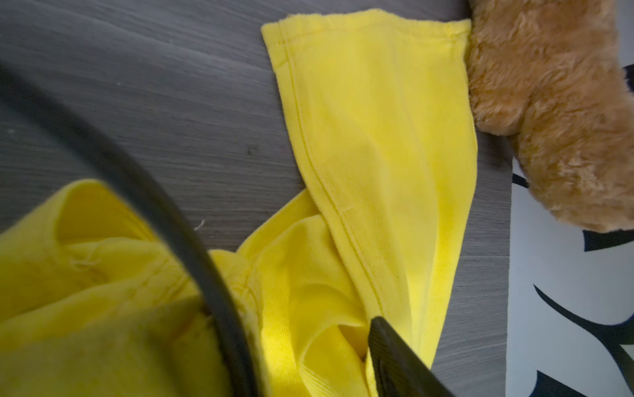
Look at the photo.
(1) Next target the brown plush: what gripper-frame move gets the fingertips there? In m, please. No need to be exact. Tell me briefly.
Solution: I'd say 0.19 m right, 0.08 m up and 0.13 m forward.
